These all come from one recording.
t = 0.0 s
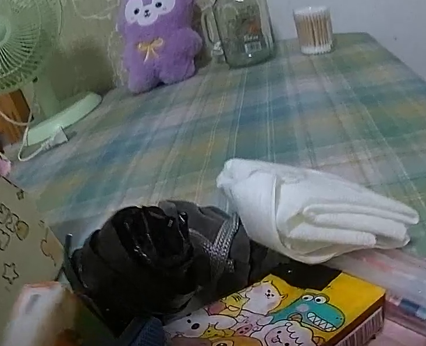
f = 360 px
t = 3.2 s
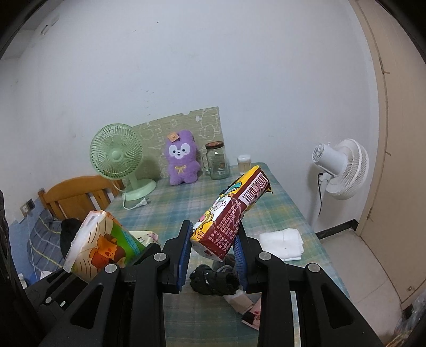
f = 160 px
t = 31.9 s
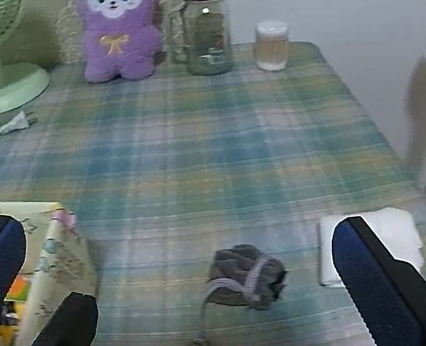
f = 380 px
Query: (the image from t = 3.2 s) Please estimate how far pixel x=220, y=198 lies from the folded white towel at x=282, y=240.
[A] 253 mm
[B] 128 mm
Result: A
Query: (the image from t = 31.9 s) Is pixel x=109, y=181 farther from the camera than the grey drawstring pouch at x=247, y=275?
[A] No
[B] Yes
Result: B
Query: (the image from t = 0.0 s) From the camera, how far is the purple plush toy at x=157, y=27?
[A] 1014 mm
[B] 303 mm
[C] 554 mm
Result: C
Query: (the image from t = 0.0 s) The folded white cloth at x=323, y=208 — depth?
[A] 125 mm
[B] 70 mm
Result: A
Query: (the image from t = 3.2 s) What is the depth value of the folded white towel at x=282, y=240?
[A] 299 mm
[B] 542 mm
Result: A
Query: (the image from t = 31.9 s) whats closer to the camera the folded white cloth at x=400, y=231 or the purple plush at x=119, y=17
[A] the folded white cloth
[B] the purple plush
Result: A
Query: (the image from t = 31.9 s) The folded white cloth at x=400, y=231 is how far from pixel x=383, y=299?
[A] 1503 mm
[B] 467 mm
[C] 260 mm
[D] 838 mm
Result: C
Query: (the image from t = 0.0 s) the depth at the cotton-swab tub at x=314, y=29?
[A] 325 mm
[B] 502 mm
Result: B
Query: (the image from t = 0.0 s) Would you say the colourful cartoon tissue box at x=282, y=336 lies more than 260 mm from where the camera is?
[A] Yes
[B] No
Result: B
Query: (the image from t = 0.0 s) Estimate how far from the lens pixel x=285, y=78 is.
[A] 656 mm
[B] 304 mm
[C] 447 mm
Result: C
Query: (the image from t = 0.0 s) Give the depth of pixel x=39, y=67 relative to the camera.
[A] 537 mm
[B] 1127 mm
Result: A
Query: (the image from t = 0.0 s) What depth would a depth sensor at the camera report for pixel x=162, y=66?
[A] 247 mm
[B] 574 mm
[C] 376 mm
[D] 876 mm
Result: B
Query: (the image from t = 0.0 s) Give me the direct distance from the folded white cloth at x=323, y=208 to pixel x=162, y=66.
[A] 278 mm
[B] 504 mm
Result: B
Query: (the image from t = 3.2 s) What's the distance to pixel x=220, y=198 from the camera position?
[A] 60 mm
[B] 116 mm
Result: B
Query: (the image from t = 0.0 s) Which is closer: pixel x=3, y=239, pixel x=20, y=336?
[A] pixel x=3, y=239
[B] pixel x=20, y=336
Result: B
